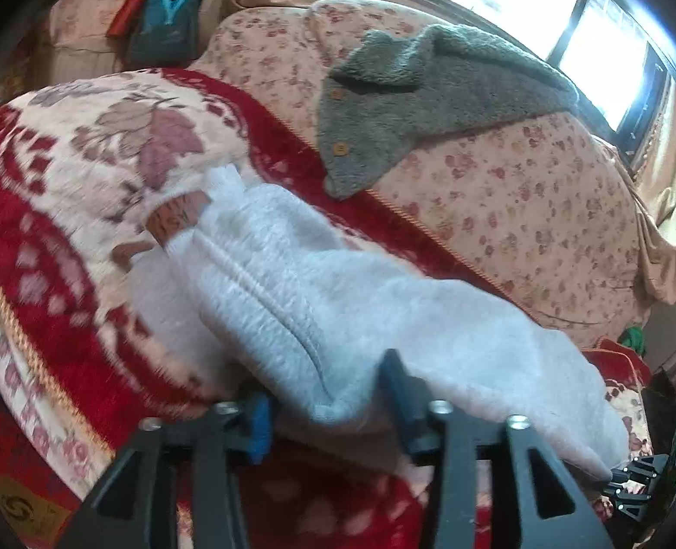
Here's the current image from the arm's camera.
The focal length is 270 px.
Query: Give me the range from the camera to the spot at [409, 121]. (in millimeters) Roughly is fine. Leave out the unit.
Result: 392
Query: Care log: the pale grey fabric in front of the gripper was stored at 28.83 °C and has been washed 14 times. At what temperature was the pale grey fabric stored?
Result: The pale grey fabric was stored at 28.83 °C.
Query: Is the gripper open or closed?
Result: It is open.
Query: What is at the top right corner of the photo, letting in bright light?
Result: It is a window with dark frame bars.
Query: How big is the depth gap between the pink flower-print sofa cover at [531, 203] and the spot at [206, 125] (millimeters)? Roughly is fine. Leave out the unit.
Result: 150
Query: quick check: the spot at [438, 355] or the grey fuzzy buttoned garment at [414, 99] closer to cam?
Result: spot at [438, 355]
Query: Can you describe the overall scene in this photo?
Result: A black gripper is held in front of a pale grey piece of fabric lying on a red and cream floral cover. Behind it is a pink flower-print surface with a fuzzy grey-green buttoned item draped over it. Bright light comes in through a window at the top right.
